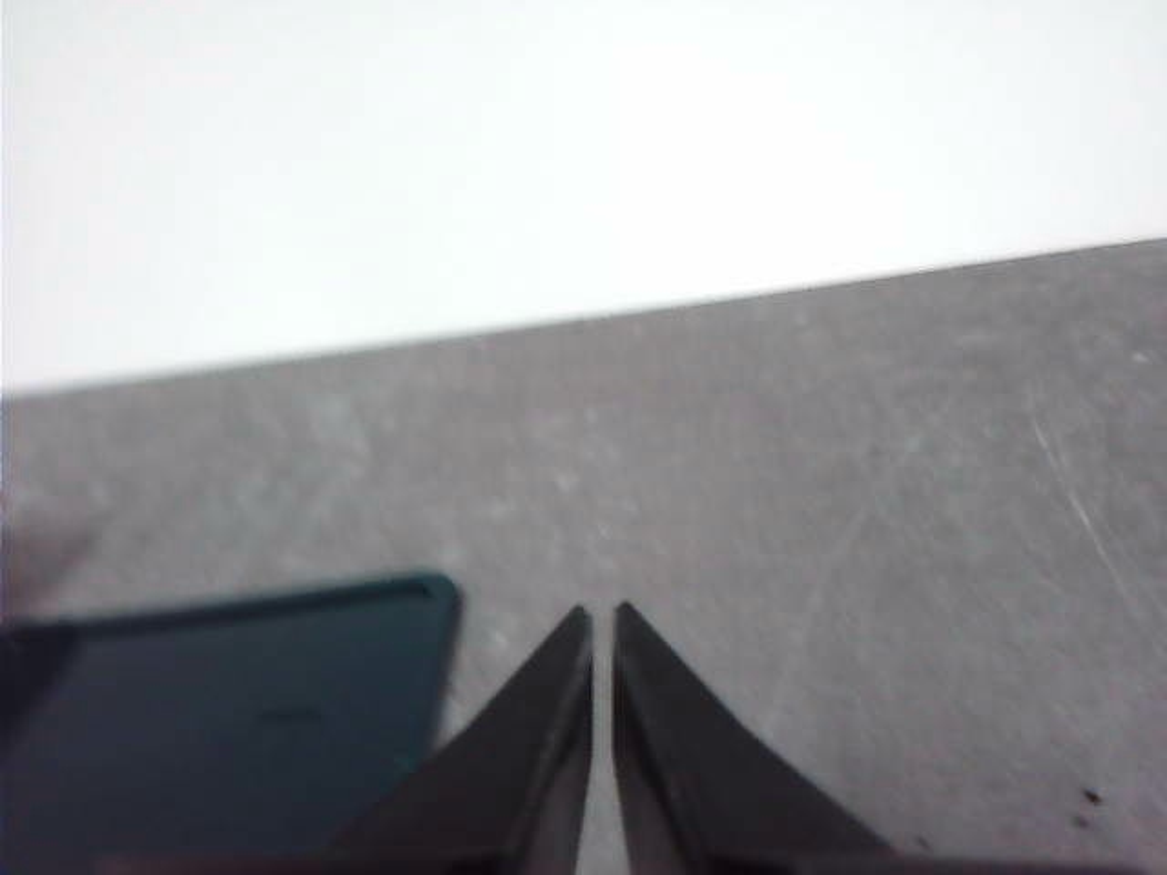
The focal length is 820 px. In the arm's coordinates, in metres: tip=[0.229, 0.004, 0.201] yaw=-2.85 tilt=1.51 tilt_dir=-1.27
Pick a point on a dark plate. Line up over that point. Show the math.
Dark plate: at (239, 700)
Where the gripper would land: below the image
Offset right in the image ≈ -0.199 m
Offset up in the image ≈ 0.192 m
Image right, in the arm's axes = (cos(yaw), sin(yaw)) = (cos(-2.85), sin(-2.85)) = (-0.958, -0.287)
Image up, in the arm's axes = (-sin(yaw), cos(yaw)) = (0.287, -0.958)
Move = offset right × image right + offset up × image up = -0.199 × (-0.958, -0.287) + 0.192 × (0.287, -0.958) = (0.246, -0.127) m
Goal = tip + move = (0.229, 0.004) + (0.246, -0.127) = (0.475, -0.123) m
Length of the move = √(0.246² + (-0.127)²) = 0.277 m
Already lined up (within 0.02 m)? 0.277 ≥ 0.02, so no
